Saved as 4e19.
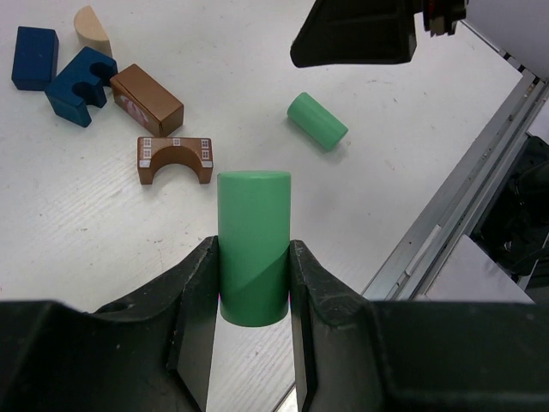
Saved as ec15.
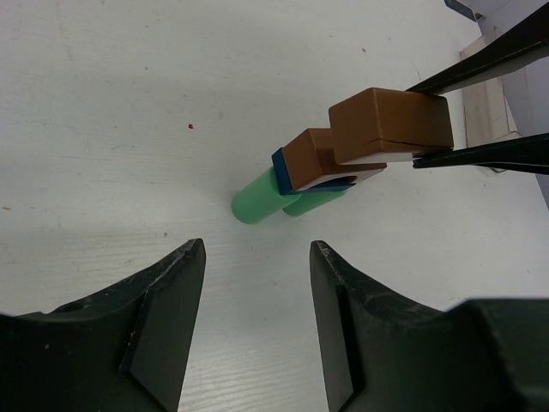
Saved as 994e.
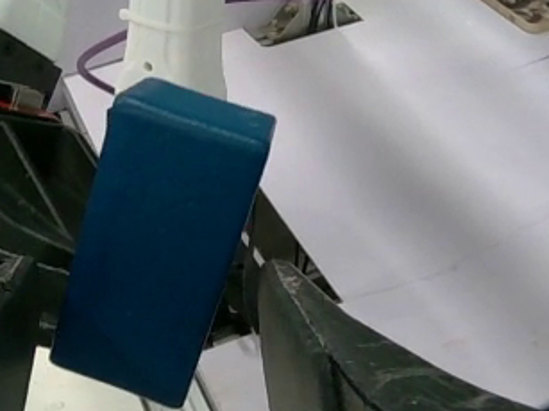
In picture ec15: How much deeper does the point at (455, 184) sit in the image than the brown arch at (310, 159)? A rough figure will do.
261 mm
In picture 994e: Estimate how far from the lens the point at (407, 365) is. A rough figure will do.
92 mm
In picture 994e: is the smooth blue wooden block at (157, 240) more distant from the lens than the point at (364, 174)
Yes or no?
no
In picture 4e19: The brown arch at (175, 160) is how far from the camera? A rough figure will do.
299 mm
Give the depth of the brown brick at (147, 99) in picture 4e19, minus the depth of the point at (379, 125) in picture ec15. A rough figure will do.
134 mm
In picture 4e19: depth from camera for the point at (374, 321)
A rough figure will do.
39 mm
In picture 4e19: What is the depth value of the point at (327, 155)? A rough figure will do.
350 mm
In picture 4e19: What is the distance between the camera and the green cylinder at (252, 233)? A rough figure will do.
124 mm
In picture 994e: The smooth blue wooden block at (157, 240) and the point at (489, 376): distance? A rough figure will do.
426 mm
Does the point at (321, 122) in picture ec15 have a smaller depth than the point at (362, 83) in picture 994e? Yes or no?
yes
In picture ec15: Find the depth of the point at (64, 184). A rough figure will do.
218 mm
